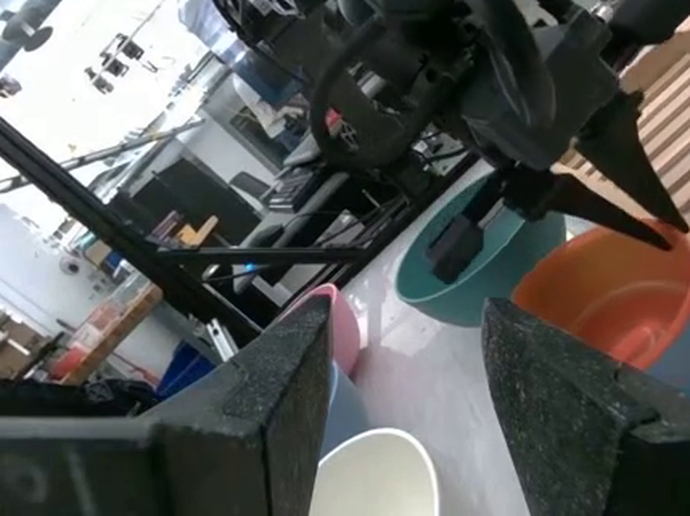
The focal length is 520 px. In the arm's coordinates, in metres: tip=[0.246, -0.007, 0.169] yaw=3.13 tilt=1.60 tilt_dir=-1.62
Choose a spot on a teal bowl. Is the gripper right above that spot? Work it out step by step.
Teal bowl: at (521, 241)
Going straight down, the gripper lands: below the image
Gap right in the image ≈ 0.023 m
Gap up in the image ≈ 0.222 m
Image right, in the arm's axes = (cos(yaw), sin(yaw)) = (cos(3.13), sin(3.13)) = (-1.000, 0.012)
Image up, in the arm's axes = (-sin(yaw), cos(yaw)) = (-0.012, -1.000)
Move = gap right × image right + gap up × image up = 0.023 × (-1.000, 0.012) + 0.222 × (-0.012, -1.000) = (-0.026, -0.222) m
New position = tip + move = (0.246, -0.007) + (-0.026, -0.222) = (0.220, -0.229) m
Distance to move = √((-0.026)² + (-0.222)²) = 0.224 m
Lined up (within 0.02 m)? 0.224 ≥ 0.02, so no
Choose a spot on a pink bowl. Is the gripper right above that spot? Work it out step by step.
Pink bowl: at (346, 338)
Going straight down, the gripper lands: below the image
Gap right in the image ≈ -0.169 m
Gap up in the image ≈ 0.365 m
Image right, in the arm's axes = (cos(yaw), sin(yaw)) = (cos(3.13), sin(3.13)) = (-1.000, 0.012)
Image up, in the arm's axes = (-sin(yaw), cos(yaw)) = (-0.012, -1.000)
Move = gap right × image right + gap up × image up = -0.169 × (-1.000, 0.012) + 0.365 × (-0.012, -1.000) = (0.165, -0.367) m
New position = tip + move = (0.246, -0.007) + (0.165, -0.367) = (0.411, -0.374) m
Distance to move = √(0.165² + (-0.367)²) = 0.402 m
Lined up (within 0.02 m)? 0.402 ≥ 0.02, so no
